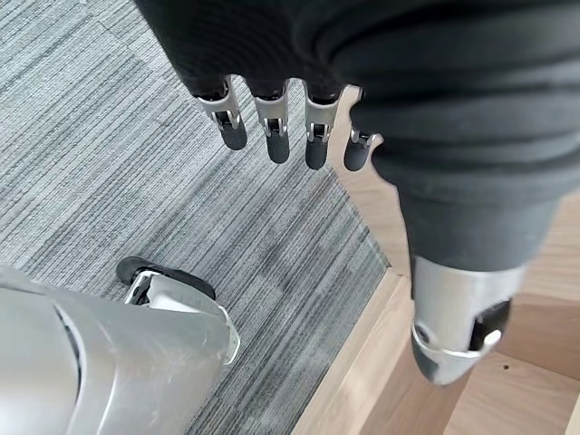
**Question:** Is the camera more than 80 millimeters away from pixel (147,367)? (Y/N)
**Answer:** Y

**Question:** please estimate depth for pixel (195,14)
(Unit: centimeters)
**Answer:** 6.2 centimeters

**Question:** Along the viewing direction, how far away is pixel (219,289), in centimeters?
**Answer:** 58.5 centimeters

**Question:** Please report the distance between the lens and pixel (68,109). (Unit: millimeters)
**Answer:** 498 millimeters

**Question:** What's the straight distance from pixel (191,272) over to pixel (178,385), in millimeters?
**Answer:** 423 millimeters

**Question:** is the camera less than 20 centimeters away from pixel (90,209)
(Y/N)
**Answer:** N

